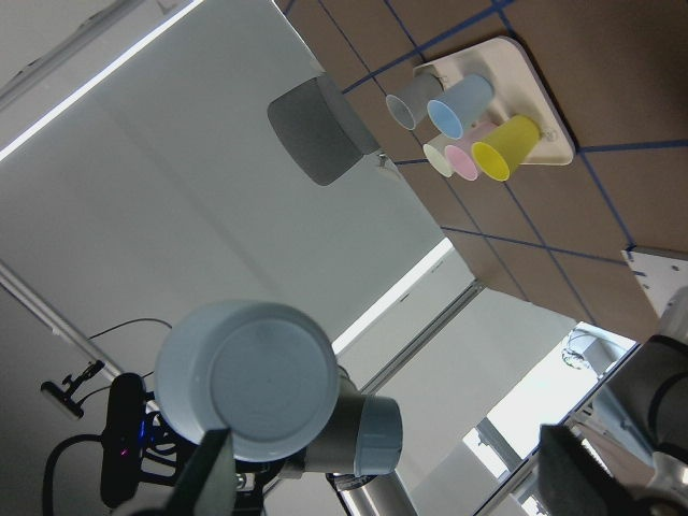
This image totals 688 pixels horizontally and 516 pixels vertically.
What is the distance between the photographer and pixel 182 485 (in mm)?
115

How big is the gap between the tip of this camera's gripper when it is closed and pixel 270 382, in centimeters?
8.2

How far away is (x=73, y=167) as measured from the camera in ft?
7.391

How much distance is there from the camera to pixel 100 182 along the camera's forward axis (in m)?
2.293

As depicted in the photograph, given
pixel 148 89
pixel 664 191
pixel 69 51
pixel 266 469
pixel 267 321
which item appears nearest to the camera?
pixel 267 321

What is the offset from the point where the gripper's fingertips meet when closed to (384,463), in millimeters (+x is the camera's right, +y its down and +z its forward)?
(24, 138, 316)

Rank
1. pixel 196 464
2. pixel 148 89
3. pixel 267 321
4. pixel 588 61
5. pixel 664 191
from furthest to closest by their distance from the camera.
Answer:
pixel 148 89
pixel 664 191
pixel 588 61
pixel 267 321
pixel 196 464

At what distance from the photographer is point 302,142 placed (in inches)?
83.78

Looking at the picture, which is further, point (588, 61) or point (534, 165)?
point (534, 165)

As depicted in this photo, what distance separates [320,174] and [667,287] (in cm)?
160.6

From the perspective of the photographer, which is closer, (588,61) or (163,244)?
(588,61)

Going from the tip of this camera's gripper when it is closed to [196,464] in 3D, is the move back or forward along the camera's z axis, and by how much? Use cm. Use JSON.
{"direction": "back", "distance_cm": 3.6}

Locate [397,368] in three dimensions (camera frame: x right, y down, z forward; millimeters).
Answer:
(151, 327, 1487)

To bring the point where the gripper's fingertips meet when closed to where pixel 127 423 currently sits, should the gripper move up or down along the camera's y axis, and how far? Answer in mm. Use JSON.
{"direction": "down", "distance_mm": 61}

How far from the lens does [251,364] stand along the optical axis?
0.741ft

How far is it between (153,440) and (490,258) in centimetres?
111.7

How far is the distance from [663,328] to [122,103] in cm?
228.1

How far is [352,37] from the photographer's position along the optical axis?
1.047 m

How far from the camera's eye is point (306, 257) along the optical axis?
262.0 centimetres

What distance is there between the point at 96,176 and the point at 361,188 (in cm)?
127.4

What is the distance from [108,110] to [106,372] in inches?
54.70

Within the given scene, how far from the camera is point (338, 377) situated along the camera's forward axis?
24.1cm

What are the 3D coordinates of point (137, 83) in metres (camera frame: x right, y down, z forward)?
(-0.950, -0.794, 2.268)

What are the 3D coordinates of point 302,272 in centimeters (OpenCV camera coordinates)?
(-22.9, 7.6, 262.6)

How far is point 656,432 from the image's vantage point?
0.615 metres

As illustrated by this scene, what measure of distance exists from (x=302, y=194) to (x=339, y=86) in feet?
4.178

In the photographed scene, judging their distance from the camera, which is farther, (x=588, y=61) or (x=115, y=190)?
(x=115, y=190)
